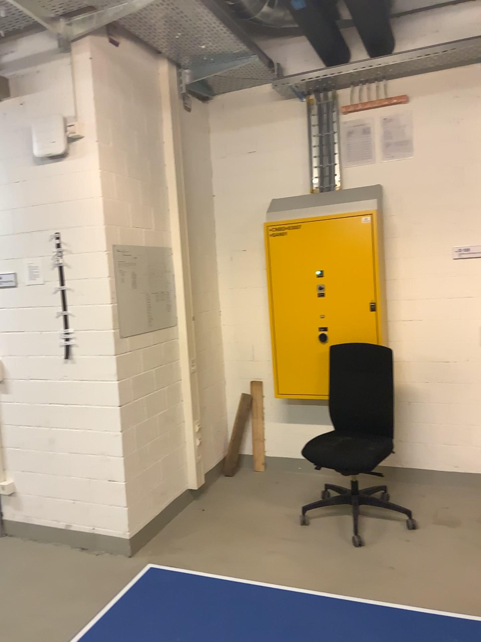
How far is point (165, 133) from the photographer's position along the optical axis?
3.50 metres

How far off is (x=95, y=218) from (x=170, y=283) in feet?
2.52

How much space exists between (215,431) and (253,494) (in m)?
0.62

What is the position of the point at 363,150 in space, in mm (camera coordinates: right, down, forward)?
(893, -1178, 3842)

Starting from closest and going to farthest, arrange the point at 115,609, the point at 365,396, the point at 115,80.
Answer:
the point at 115,609 → the point at 115,80 → the point at 365,396

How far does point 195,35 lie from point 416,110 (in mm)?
1593

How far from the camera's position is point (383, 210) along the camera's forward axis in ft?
12.5

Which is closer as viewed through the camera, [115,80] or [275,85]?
[115,80]

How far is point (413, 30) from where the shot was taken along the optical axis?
364 cm

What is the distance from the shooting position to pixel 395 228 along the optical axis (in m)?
3.81

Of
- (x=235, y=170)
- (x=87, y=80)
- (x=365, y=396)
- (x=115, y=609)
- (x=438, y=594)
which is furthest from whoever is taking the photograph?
(x=235, y=170)

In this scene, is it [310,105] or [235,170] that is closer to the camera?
[310,105]

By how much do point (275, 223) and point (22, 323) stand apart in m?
1.83

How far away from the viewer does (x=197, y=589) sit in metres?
1.45

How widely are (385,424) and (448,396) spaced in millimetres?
572

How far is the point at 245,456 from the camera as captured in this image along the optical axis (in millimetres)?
4473

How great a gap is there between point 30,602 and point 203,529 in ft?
3.53

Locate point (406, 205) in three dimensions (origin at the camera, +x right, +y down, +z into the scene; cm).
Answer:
(118, -77, 377)

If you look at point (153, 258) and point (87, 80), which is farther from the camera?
point (153, 258)

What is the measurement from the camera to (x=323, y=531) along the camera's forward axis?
3273 millimetres

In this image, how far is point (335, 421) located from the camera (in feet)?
11.9

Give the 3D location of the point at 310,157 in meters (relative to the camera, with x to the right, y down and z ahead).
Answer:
(0.53, -1.16, 3.95)

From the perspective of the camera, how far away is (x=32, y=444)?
131 inches
